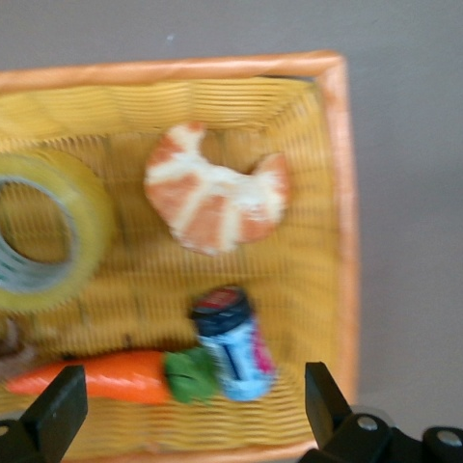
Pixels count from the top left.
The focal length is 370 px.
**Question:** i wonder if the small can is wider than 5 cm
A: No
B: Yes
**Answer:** A

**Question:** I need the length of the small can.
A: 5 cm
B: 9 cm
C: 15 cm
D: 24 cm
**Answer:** B

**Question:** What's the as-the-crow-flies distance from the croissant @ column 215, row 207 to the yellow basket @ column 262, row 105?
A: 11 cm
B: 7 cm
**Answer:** B

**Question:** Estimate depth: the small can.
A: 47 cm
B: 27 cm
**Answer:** B

